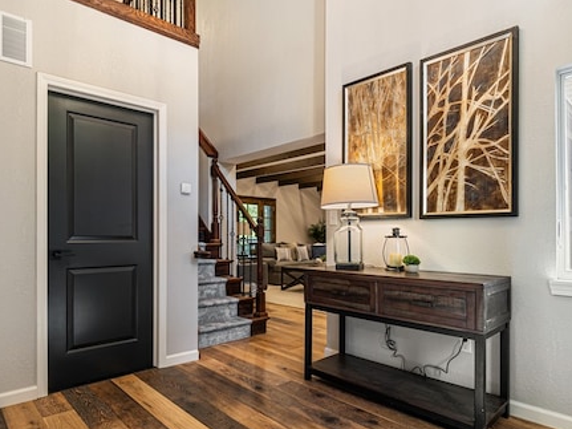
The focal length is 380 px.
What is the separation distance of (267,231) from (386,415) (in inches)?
329

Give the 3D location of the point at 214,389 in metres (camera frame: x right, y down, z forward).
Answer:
(-0.50, 1.23, 2.59)

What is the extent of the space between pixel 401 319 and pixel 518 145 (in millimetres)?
1227

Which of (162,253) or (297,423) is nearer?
(297,423)

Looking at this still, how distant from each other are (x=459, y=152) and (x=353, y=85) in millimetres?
1104

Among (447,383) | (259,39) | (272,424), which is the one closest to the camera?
(272,424)

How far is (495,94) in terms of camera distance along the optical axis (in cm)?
239

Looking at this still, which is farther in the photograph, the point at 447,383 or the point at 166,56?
the point at 166,56

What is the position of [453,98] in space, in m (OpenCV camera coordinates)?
(1.09, -0.74, 2.58)

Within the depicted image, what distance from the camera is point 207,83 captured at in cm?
592

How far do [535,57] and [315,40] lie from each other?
7.94 feet

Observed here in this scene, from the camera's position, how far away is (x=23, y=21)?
2.54m

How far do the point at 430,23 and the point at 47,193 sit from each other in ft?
9.38

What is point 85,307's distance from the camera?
8.91 ft

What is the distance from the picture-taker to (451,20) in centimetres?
265

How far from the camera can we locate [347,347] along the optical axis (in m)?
3.14

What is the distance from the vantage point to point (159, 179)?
10.2 feet

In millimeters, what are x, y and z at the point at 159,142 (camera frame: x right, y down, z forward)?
(-1017, -568, 3126)

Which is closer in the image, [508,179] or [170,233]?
[508,179]

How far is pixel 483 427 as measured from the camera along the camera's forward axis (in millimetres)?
1895

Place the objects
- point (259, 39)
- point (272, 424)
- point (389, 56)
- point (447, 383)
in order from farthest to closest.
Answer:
1. point (259, 39)
2. point (389, 56)
3. point (447, 383)
4. point (272, 424)

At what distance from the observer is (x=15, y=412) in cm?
223

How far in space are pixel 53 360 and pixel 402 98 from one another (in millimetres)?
3052
